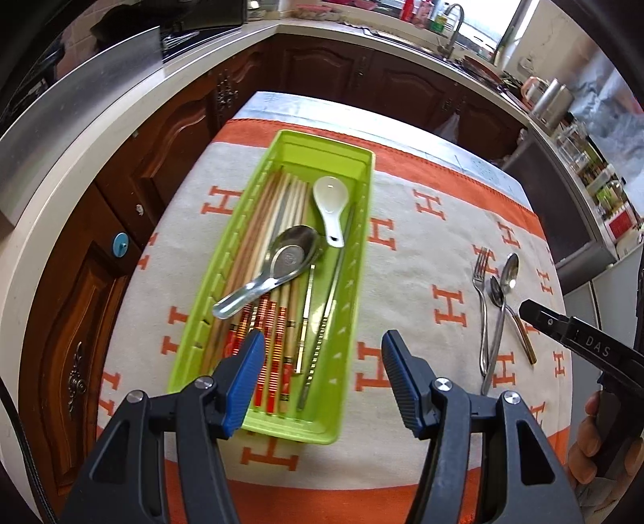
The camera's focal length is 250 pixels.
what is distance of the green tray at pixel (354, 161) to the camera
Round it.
Approximately 29 cm

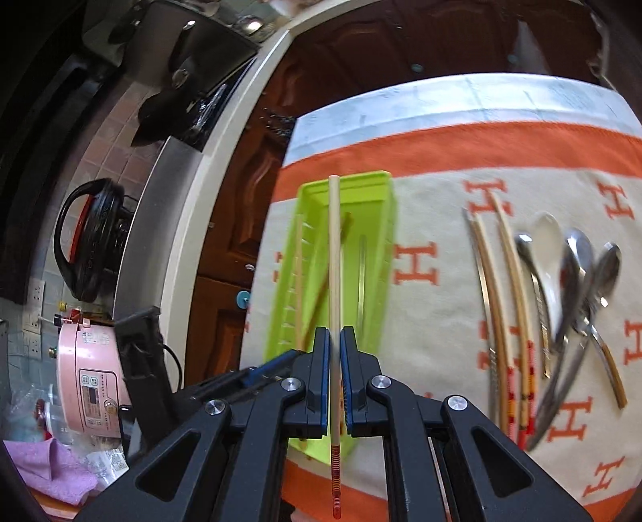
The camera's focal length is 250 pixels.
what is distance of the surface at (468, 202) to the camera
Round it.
Approximately 22 cm

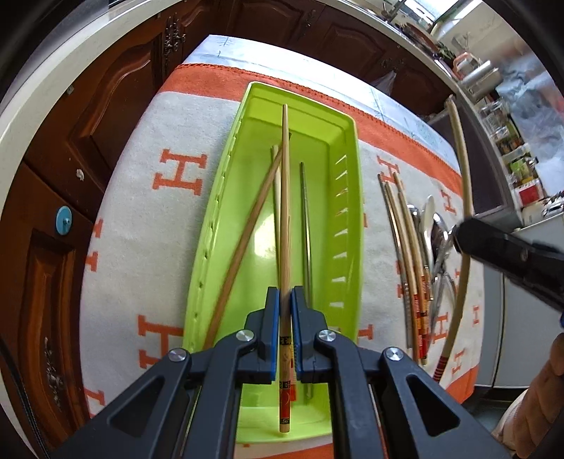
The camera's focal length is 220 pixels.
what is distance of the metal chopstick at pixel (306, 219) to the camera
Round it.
Approximately 20 cm

